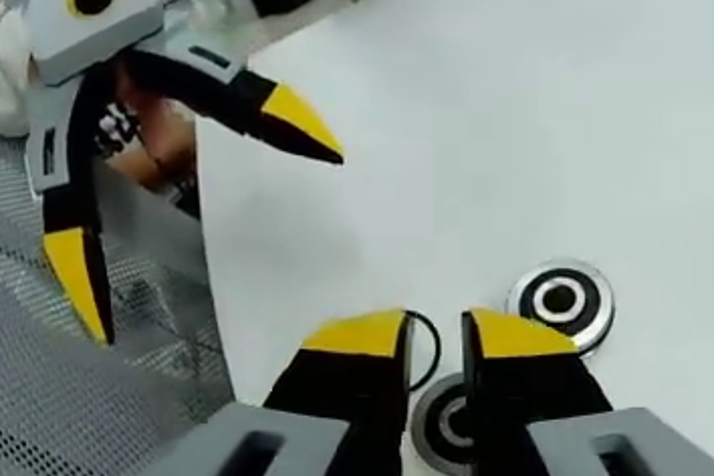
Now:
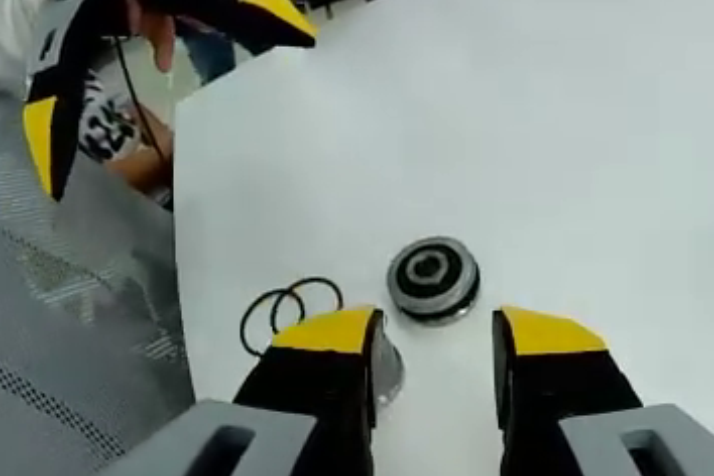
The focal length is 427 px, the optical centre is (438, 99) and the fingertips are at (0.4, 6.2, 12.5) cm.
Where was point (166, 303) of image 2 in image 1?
[185, 304]
